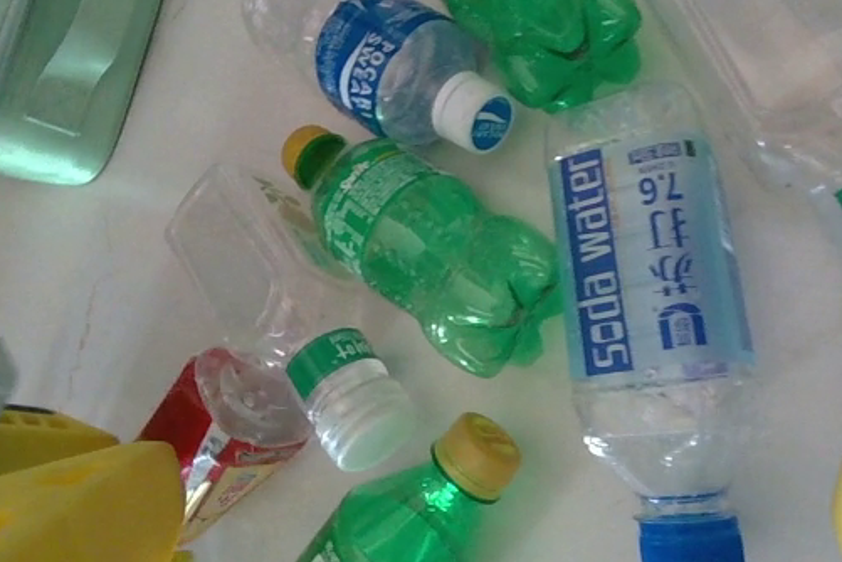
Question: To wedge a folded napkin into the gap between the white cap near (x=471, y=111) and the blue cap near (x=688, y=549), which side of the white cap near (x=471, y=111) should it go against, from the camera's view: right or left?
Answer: right

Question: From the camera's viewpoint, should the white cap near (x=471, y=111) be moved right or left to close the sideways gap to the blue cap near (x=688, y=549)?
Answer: right

